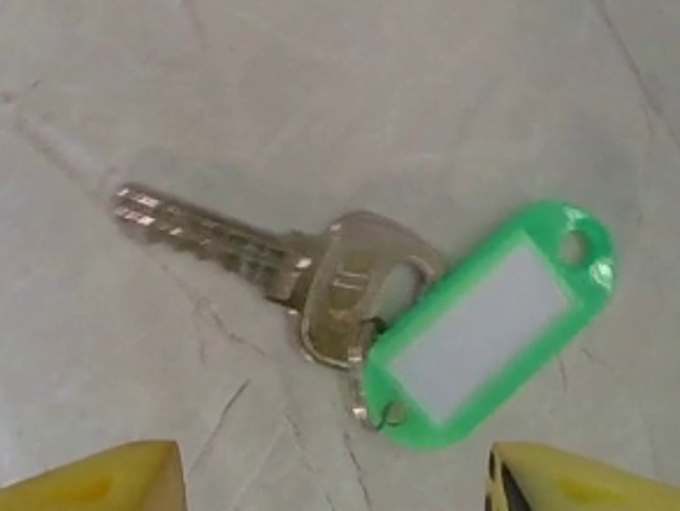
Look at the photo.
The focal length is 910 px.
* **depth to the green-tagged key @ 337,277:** 14.6 centimetres
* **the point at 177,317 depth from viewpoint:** 14.6 centimetres
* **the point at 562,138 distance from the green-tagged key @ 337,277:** 4.3 centimetres
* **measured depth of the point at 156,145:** 14.0 centimetres
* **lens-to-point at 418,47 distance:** 14.3 centimetres
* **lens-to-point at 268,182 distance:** 14.4 centimetres
